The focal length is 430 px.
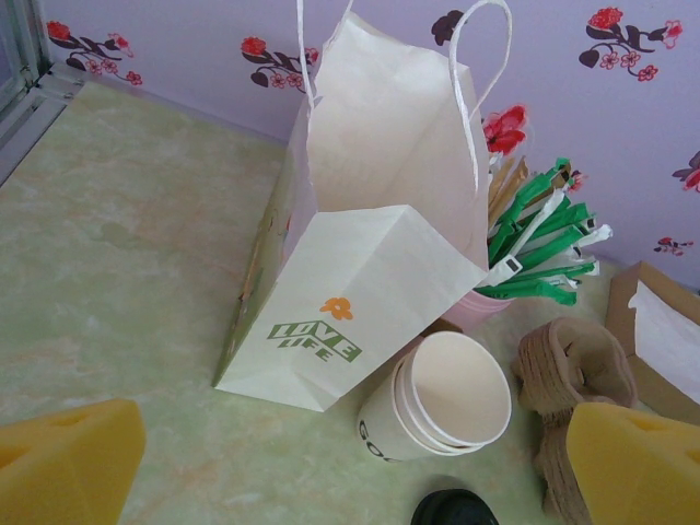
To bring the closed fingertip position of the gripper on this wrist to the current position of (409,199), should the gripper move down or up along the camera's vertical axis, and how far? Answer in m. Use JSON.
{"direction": "up", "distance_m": 0.084}

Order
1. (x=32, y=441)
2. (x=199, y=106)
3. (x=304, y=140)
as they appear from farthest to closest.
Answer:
(x=199, y=106) → (x=304, y=140) → (x=32, y=441)

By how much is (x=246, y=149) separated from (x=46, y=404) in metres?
0.369

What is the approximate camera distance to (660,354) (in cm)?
61.6

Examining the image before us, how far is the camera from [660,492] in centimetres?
6.8

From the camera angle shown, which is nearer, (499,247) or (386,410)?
(386,410)

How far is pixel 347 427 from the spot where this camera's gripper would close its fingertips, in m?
0.350

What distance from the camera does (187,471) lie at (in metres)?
0.350

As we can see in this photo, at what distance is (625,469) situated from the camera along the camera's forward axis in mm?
76

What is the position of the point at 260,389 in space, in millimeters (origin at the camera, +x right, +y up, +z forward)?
(-82, -117, 393)

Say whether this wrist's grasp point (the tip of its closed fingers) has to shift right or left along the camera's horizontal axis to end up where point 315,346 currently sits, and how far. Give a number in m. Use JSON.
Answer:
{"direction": "left", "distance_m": 0.028}

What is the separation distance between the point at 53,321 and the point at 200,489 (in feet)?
0.638

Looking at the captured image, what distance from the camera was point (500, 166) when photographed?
0.369 meters

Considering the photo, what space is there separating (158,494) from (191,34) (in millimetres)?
499

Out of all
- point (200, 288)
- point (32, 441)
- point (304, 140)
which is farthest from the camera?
point (200, 288)

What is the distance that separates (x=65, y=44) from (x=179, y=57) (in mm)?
146

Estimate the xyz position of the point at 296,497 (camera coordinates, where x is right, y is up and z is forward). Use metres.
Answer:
(-0.046, -0.204, 0.370)

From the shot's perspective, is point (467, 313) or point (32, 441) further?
point (467, 313)

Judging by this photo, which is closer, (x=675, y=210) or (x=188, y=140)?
(x=188, y=140)

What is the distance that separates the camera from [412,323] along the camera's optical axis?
0.891ft

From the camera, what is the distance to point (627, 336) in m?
0.590

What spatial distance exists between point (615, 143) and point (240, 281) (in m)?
0.544

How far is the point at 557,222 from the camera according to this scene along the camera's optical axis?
37.0cm

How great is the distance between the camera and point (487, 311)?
0.381 m

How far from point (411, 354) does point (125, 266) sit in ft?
0.969

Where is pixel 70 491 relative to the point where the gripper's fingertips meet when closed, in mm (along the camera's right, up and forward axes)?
(-49, -9, -23)

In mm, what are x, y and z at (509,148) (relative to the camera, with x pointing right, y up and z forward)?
(230, 165, 619)
